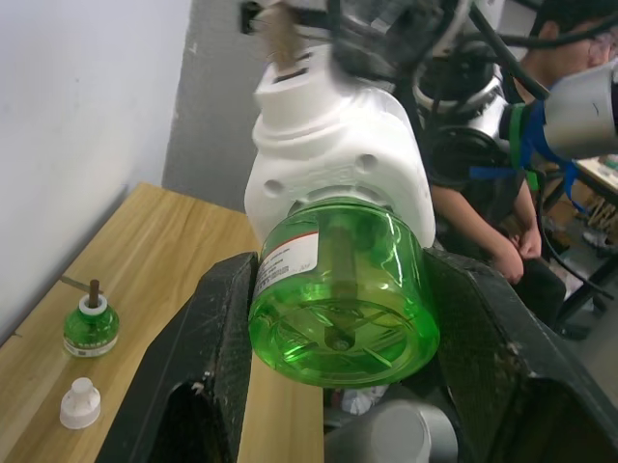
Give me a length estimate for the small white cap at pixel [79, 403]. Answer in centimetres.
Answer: 4.0 centimetres
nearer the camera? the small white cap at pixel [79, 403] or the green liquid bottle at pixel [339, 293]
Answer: the green liquid bottle
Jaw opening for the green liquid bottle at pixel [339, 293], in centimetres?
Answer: 3.9 centimetres
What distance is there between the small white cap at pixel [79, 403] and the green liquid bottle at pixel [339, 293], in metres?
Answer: 0.319 metres
